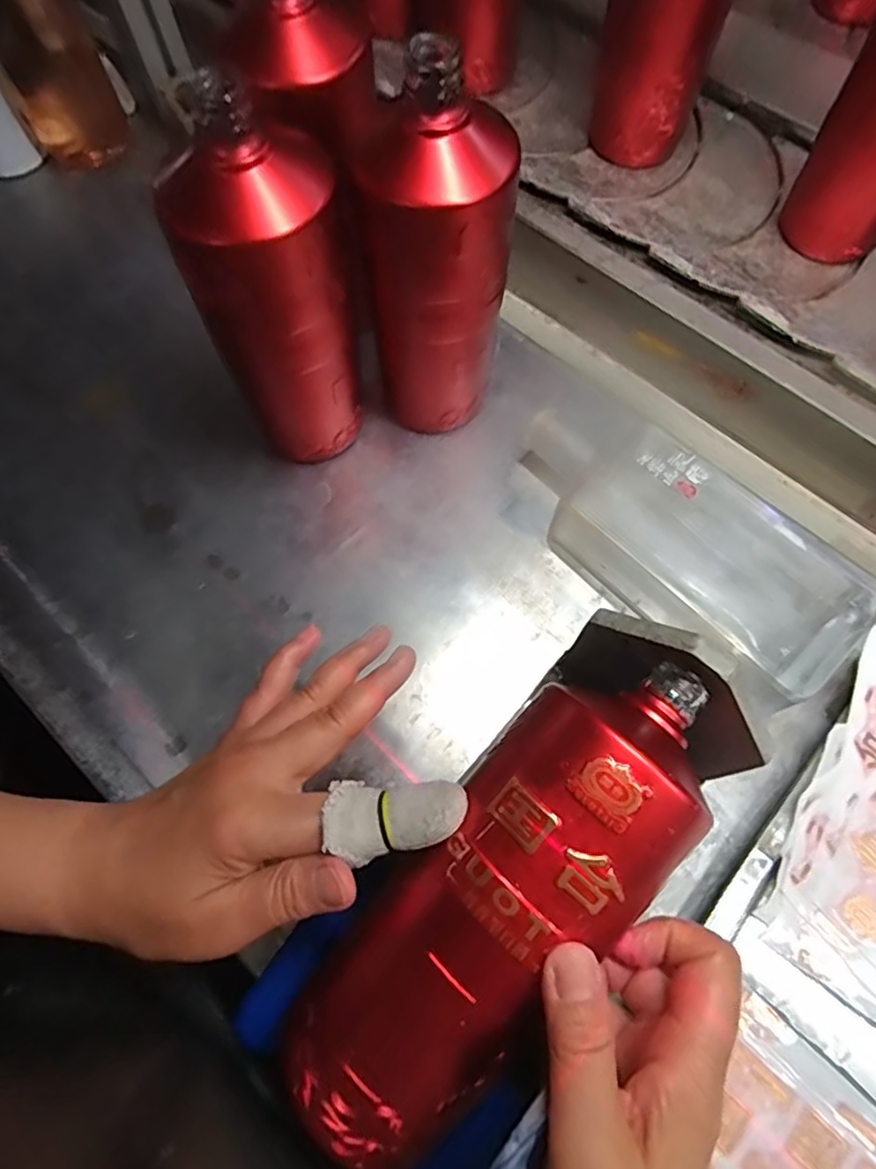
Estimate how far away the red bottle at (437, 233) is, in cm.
36.0
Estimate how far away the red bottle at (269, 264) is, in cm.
35.4
